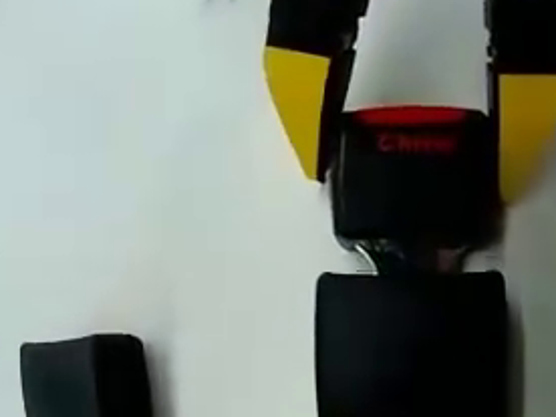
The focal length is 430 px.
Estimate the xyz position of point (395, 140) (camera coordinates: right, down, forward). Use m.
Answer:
(0.035, -0.021, 0.123)

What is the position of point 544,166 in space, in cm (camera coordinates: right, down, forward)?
(9.2, -1.6, 12.7)

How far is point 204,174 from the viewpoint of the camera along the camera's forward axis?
168mm

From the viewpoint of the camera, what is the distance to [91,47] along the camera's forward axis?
232 millimetres

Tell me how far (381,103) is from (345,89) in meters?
0.030

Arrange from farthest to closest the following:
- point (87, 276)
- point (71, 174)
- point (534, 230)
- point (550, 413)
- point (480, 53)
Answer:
1. point (71, 174)
2. point (87, 276)
3. point (480, 53)
4. point (534, 230)
5. point (550, 413)

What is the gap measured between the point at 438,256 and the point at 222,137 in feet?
0.320

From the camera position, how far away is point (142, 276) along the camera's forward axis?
0.530 feet

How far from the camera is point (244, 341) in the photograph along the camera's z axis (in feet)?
0.459

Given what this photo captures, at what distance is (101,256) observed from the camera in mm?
172

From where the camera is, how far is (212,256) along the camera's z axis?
154 mm

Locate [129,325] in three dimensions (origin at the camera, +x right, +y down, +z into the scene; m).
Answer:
(-0.060, 0.043, 0.157)

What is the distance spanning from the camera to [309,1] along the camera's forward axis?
0.355 ft

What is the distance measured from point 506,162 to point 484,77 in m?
0.051

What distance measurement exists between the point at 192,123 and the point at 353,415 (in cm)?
13.3

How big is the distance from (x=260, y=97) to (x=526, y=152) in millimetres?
107

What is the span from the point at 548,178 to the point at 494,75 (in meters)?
0.051

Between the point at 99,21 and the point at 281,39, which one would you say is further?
the point at 99,21

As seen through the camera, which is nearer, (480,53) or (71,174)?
(480,53)

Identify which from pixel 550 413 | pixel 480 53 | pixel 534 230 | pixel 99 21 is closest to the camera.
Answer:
pixel 550 413

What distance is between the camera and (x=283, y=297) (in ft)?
0.463

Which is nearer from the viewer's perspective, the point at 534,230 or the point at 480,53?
the point at 534,230

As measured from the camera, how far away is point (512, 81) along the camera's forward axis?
9.8 cm
